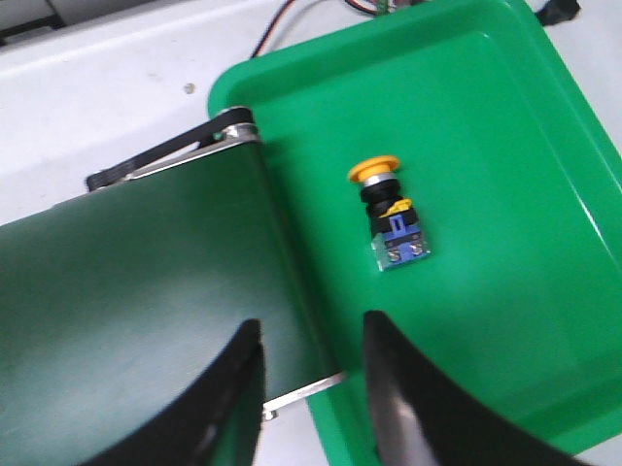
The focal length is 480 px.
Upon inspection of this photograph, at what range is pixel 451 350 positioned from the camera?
0.33 metres

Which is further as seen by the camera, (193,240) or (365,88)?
(365,88)

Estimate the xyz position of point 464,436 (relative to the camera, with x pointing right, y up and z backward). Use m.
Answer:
(0.021, -0.029, -0.065)

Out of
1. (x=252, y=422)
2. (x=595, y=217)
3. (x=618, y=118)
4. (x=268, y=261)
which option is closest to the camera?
(x=252, y=422)

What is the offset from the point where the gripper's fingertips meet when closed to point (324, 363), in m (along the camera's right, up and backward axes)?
(0.006, -0.046, -0.148)

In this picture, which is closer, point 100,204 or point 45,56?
point 100,204

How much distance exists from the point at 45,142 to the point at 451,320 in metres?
0.33

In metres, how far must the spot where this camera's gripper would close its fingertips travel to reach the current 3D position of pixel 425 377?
0.04

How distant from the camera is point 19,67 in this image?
396 millimetres

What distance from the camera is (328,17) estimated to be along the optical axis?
0.41 m

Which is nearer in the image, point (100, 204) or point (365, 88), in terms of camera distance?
point (100, 204)

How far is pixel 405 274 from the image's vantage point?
13.60 inches

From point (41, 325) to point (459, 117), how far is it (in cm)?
32.3

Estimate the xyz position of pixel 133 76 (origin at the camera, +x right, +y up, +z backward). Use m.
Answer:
(-0.143, 0.120, -0.396)

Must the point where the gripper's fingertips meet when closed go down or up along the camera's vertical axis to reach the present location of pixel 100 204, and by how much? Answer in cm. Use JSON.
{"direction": "up", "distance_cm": 4.2}

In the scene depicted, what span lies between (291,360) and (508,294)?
17.1 cm

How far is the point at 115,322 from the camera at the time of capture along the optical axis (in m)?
0.27

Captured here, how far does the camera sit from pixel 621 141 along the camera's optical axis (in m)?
0.38

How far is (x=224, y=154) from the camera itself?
297 mm

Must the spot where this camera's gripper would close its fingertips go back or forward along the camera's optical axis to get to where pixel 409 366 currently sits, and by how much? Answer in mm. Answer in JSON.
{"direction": "back", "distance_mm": 31}

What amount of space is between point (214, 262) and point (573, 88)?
287 mm

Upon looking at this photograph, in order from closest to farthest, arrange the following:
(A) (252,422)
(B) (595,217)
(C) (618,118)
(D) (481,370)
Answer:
(A) (252,422) → (D) (481,370) → (B) (595,217) → (C) (618,118)

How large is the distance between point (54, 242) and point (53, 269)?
0.02 meters

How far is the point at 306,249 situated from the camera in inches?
13.81

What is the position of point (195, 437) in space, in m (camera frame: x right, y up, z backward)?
(-0.015, -0.030, -0.067)

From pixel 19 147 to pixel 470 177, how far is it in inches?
13.70

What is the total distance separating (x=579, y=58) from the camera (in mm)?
400
